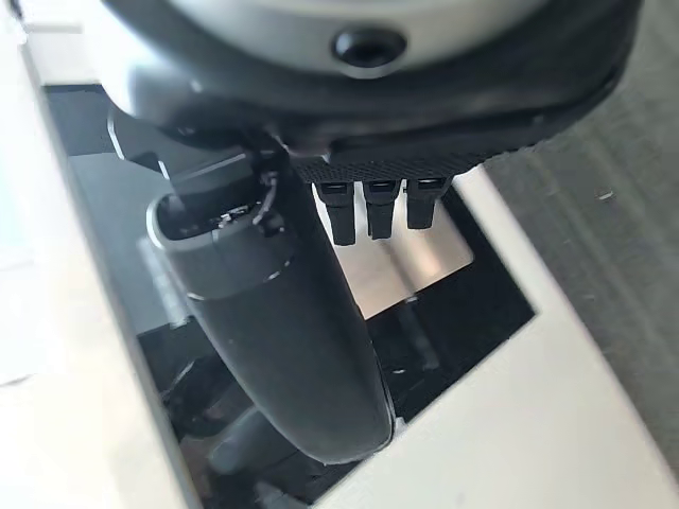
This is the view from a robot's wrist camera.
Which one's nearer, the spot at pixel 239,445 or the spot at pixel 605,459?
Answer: the spot at pixel 239,445
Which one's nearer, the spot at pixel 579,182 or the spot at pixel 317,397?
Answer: the spot at pixel 317,397
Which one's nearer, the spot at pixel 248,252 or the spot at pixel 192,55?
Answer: the spot at pixel 192,55
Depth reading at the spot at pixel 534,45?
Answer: 4.2 cm
